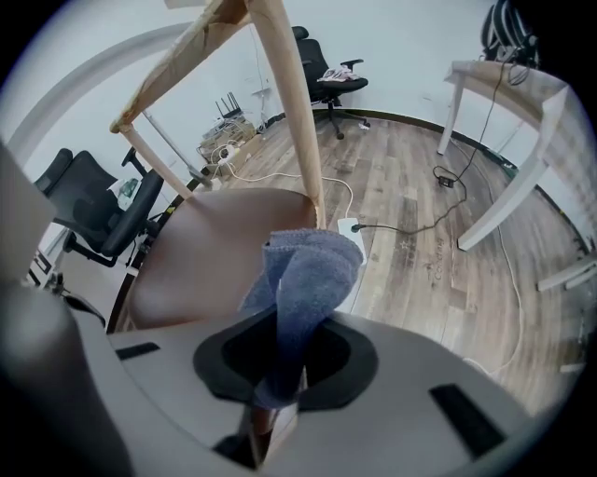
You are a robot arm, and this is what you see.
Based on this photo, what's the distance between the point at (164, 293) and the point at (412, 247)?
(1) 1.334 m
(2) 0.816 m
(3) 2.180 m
2
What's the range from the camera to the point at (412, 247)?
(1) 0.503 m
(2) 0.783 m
1
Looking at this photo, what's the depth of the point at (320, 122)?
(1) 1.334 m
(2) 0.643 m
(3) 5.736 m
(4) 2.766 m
1
